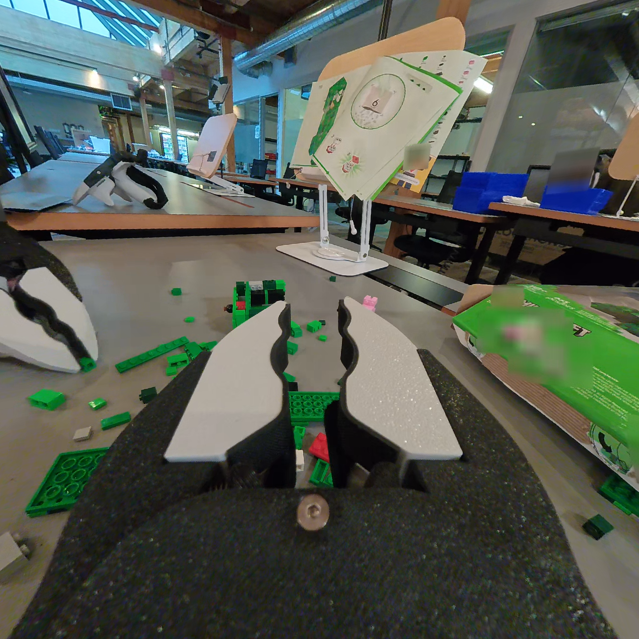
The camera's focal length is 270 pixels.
**Range to point (x=497, y=72)?
A. 1079 centimeters B. 575 centimeters C. 306 centimeters**
C. 306 centimeters

**What's the z-distance of point (x=191, y=344) from the camera?
A. 27 centimeters B. 8 centimeters C. 50 centimeters D. 14 centimeters**
A. 27 centimeters

**Please estimate how far point (x=392, y=21) lies from point (x=250, y=562).
A. 298 centimeters B. 543 centimeters**
B. 543 centimeters

**Point (x=35, y=231) or point (x=392, y=21): which one is farther away from the camera?
A. point (x=35, y=231) B. point (x=392, y=21)**
B. point (x=392, y=21)

**i need the depth for point (x=87, y=327)
A. 42 centimeters B. 24 centimeters**
B. 24 centimeters

**How far is point (x=526, y=209) from me, looking through this camera?
A. 263 centimeters B. 525 centimeters C. 132 centimeters D. 1046 centimeters**
C. 132 centimeters

**Need depth of point (x=250, y=562) from the camera.
A. 2 centimeters B. 4 centimeters C. 3 centimeters D. 7 centimeters**
B. 4 centimeters

